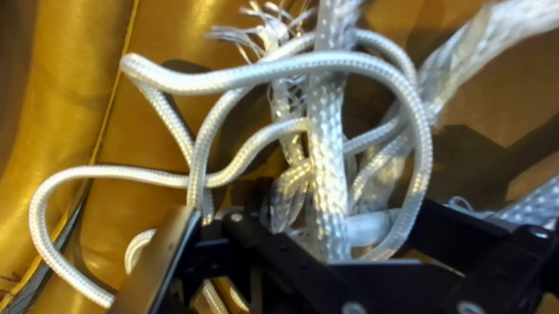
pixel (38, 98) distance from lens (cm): 16.2
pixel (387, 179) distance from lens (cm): 13.9
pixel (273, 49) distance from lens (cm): 13.5
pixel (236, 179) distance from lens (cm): 15.6
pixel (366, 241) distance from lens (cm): 13.5
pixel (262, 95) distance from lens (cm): 14.5
